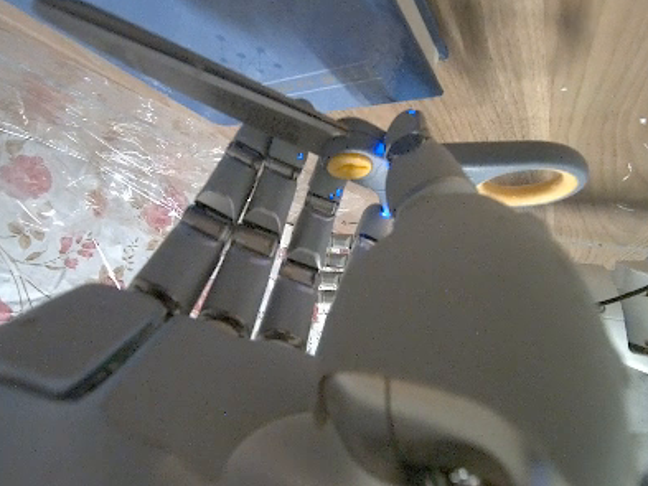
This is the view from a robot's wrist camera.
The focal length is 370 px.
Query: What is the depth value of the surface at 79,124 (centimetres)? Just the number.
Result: 39.8
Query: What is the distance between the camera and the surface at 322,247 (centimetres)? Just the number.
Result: 13.3
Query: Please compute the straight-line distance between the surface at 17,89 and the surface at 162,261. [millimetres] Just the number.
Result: 368
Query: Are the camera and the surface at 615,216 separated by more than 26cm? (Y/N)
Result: Y
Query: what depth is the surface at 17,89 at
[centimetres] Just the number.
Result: 33.5
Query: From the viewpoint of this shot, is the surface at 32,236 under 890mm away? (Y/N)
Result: Y
